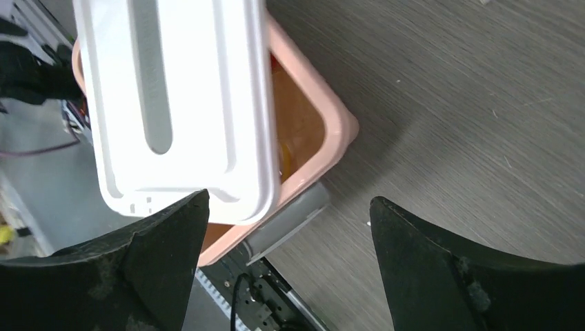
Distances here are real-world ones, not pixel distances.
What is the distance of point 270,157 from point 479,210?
22.2 cm

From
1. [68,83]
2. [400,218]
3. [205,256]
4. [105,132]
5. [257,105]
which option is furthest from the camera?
[68,83]

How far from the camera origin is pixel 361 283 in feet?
1.197

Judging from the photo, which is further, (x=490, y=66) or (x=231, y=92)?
(x=490, y=66)

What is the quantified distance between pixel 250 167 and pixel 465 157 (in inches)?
8.52

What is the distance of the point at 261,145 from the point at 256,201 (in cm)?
4.3

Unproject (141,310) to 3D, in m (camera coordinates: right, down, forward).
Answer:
(-0.044, 0.042, 0.085)

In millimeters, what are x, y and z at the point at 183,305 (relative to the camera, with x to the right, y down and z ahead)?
(-44, 56, 118)

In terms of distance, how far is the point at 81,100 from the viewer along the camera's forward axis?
0.573m

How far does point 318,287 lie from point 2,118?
35.97 inches

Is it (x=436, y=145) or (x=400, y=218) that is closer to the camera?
(x=400, y=218)

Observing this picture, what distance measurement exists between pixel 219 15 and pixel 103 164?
19.8 cm

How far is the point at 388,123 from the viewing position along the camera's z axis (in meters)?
0.328

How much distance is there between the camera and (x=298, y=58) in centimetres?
21.2

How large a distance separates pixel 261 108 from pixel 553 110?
10.12 inches

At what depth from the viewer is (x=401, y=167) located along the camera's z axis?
12.90 inches

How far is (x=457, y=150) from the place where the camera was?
300 mm

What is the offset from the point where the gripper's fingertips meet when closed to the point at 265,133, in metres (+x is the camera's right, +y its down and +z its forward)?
(-0.019, -0.042, 0.075)

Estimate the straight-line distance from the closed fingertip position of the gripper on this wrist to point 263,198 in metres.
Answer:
0.081

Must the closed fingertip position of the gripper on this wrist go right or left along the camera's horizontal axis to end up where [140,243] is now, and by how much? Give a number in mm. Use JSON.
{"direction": "left", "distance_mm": 41}

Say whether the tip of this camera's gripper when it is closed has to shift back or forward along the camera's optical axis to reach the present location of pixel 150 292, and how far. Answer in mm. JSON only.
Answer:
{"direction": "back", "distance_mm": 59}

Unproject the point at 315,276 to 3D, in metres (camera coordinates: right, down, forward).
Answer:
(0.028, 0.146, 0.393)

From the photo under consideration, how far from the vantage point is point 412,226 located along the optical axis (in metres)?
0.100

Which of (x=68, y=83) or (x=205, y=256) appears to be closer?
(x=205, y=256)

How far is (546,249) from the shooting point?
27.6 centimetres

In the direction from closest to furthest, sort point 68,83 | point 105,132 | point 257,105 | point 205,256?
1. point 257,105
2. point 205,256
3. point 105,132
4. point 68,83

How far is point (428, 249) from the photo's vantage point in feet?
0.279
